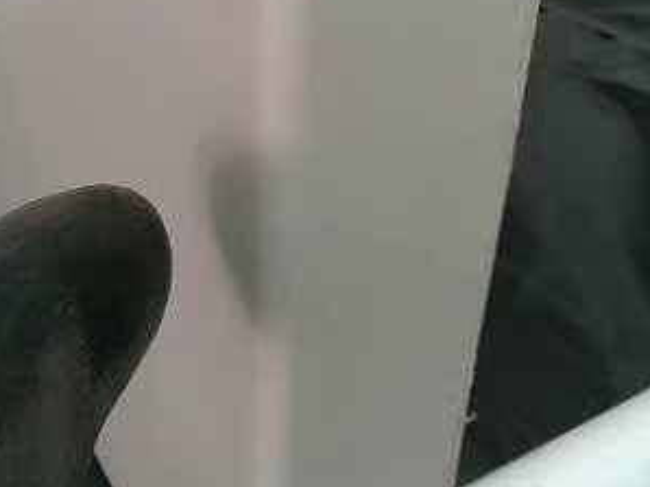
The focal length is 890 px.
Operator: How much extra distance from the camera does the spot at (404, 258) have compared with the spot at (293, 53)?
Robot: 23 millimetres
Operator: For this image, is the camera closer to the spot at (568, 271) or not, when compared with the spot at (94, 243)? Yes or no?
Robot: no
Operator: I need to know which is nearer the camera, the spot at (426, 313) or the spot at (286, 199).
Robot: the spot at (286, 199)
